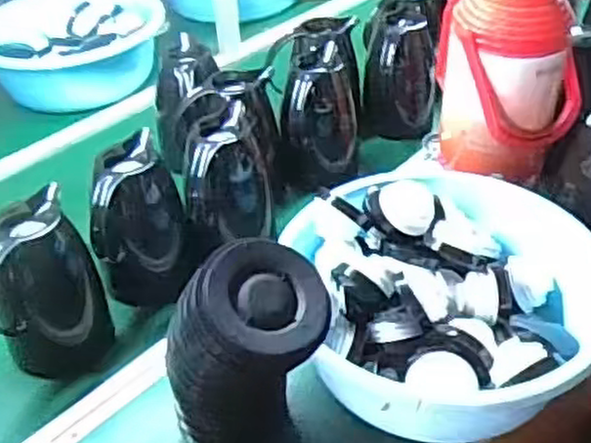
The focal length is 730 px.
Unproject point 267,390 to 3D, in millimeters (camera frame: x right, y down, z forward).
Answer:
(-30, 178, 777)

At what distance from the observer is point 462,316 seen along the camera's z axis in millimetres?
841

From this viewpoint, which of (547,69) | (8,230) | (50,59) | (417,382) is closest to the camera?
(417,382)

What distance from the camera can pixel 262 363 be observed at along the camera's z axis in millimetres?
749

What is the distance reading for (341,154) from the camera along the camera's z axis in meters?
1.19

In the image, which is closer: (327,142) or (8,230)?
(8,230)

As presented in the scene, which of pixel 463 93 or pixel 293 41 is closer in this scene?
pixel 463 93

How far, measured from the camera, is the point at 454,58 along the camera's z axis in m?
1.00

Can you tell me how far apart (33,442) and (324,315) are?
0.39 metres

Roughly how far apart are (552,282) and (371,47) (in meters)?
0.56

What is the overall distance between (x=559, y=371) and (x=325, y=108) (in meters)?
0.55

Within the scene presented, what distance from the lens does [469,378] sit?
77.1cm

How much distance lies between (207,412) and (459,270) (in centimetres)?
34.1

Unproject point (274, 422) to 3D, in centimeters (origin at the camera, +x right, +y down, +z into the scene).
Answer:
(-2.3, 21.7, 80.1)

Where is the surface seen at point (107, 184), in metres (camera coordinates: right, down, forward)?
(-0.229, -0.045, 0.891)

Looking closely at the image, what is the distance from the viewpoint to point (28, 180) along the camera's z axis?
1.30m

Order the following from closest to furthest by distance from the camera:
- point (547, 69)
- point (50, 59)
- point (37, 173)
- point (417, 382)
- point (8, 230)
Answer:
point (417, 382) → point (8, 230) → point (547, 69) → point (37, 173) → point (50, 59)

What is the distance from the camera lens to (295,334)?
640 millimetres

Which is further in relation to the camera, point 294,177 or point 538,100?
point 294,177

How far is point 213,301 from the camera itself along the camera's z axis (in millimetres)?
631

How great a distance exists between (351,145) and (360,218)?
345 millimetres

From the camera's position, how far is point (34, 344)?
2.830 feet

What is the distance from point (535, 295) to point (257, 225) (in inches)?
15.18
